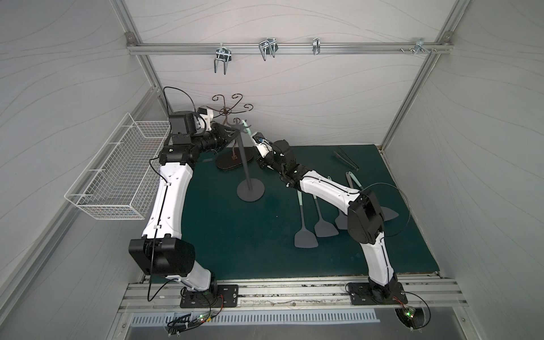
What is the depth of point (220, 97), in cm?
101.8
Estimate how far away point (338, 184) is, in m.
0.612
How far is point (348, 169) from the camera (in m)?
1.158
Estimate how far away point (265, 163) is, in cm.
77.9
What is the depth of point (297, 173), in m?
0.681
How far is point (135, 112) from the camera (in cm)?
80.0
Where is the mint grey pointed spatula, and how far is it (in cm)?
(351, 174), 111.2 cm
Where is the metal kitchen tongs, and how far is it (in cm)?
(357, 167), 114.3 cm
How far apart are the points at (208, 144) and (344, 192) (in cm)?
42.1
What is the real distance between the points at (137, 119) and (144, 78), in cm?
22.8
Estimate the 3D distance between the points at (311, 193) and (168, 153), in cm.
41.7
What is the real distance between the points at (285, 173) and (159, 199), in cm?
37.5
